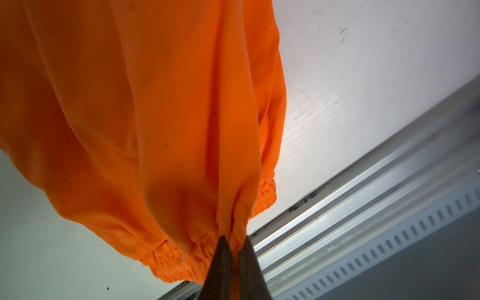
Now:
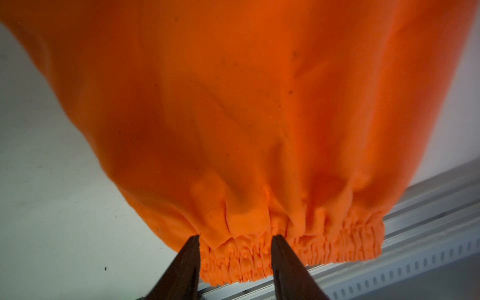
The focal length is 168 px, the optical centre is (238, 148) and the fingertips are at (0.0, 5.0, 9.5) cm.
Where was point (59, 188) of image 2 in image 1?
[59, 231]
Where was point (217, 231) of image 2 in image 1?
[154, 234]
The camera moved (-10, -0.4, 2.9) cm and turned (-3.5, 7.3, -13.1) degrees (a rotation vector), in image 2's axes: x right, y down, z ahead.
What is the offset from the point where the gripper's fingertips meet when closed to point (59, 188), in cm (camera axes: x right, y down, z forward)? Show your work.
Same point in image 1: (59, 231)
Lens distortion: small
With the camera's turn undone = (59, 231) rotated by (3.5, -7.3, 13.1) degrees = (-5, 181)
Parallax in x = -5 - 59 = -64 px
Pixels from centre = -5 - 238 = -243 px
Depth = (focal length * move right - pixels from centre * move ahead) / parallax = (168 * (-10) - (-243) * 2.9) / (-64) = (-1680 - (-704.7)) / (-64) = -975.3 / (-64) = 15.2 cm
Right of the camera = (x - centre x) * depth / focal length = (59 - 238) * 15.2 / 168 = -16.2 cm
Down from the camera = (y - centre y) * depth / focal length = (188 - 148) * 15.2 / 168 = 3.6 cm
Offset = (right, down, depth) - fingertips = (-16.2, 3.6, 15.2) - (0.0, 5.0, 9.5) = (-16.2, -1.4, 5.7) cm
Between the fingers? no
